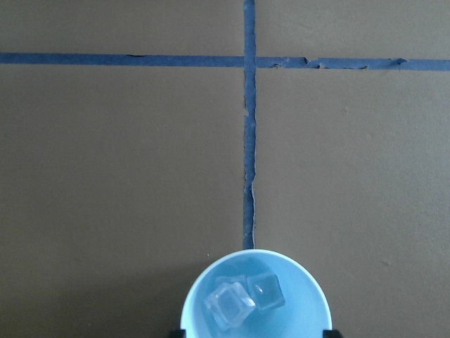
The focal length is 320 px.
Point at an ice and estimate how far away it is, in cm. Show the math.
Position in the image: (230, 304)
Edges: (217, 287), (242, 322)
Span in the image = sqrt((242 - 217)^2 + (322 - 287)^2) = 43 px
True span ≈ 3.1 cm
Distance from the camera = focal length * true span / span in the image = 320 * 3.1 / 43 = 23.1 cm
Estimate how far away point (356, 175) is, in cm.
26.3
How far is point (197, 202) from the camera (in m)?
0.258
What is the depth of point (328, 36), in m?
0.280
